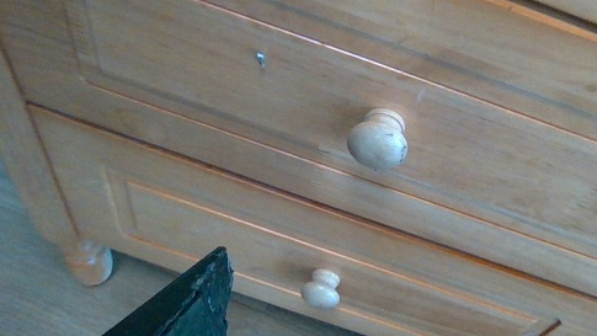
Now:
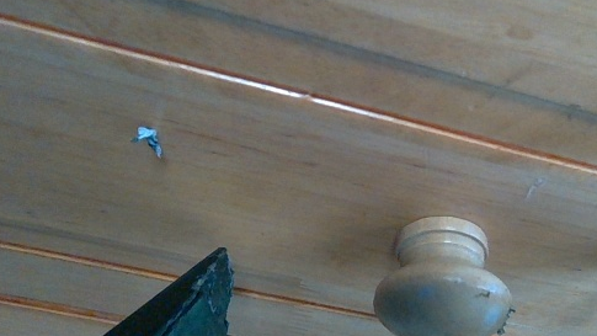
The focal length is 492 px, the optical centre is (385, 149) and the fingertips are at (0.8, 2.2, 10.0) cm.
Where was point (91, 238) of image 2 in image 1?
[223, 113]
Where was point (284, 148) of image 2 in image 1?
[314, 67]
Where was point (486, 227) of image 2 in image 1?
[402, 114]
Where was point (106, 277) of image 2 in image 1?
[221, 139]
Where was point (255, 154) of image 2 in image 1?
[302, 70]
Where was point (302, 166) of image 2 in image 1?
[321, 77]
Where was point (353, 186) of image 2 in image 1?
[343, 89]
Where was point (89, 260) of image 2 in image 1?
[217, 128]
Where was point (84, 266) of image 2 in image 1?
[213, 131]
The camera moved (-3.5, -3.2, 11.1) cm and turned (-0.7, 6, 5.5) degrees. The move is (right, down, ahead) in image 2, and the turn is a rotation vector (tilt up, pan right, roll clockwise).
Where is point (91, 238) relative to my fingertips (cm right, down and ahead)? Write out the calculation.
Match in image 1: (223, 113)
Lens distortion: small
With the camera's turn undone = (223, 113) rotated by (0.7, -6, -5.5) degrees = (160, 124)
Shift in y = 124 - 238 = -114 px
Pixels from centre = 124 - 149 = -25 px
Depth = (focal length * move down - pixels from centre * move ahead) / shift = (492 * (-3.2) - (-25) * 11.1) / (-114) = (-1574.4 - (-277.5)) / (-114) = -1296.9 / (-114) = 11.4 cm
Right of the camera = (x - centre x) * depth / focal length = (91 - 385) * 11.4 / 492 = -6.8 cm
Down from the camera = (y - centre y) * depth / focal length = (238 - 149) * 11.4 / 492 = 2.1 cm
Offset = (right, down, depth) - fingertips = (-6.8, 2.1, 11.4) - (0.8, 2.2, 10.0) = (-7.6, -0.1, 1.4) cm
Between the fingers? no
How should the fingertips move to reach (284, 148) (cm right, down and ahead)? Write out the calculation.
Match in image 1: (314, 67)
Lens distortion: small
With the camera's turn undone = (314, 67) rotated by (0.7, -6, -5.5) degrees = (252, 69)
Shift in y = 69 - 148 = -79 px
Pixels from centre = 69 - 149 = -80 px
Depth = (focal length * move down - pixels from centre * move ahead) / shift = (492 * (-3.2) - (-80) * 11.1) / (-79) = (-1574.4 - (-888)) / (-79) = -686.4 / (-79) = 8.7 cm
Right of the camera = (x - centre x) * depth / focal length = (284 - 385) * 8.7 / 492 = -1.8 cm
Down from the camera = (y - centre y) * depth / focal length = (148 - 149) * 8.7 / 492 = 0.0 cm
Offset = (right, down, depth) - fingertips = (-1.8, 0.0, 8.7) - (0.8, 2.2, 10.0) = (-2.6, -2.2, -1.3) cm
Between the fingers? no
